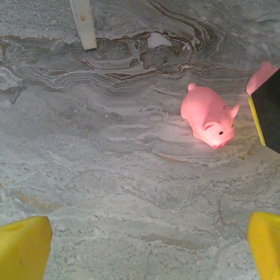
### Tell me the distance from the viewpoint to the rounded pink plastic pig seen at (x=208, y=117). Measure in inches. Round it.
6

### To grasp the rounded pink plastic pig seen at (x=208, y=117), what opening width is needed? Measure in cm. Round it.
4

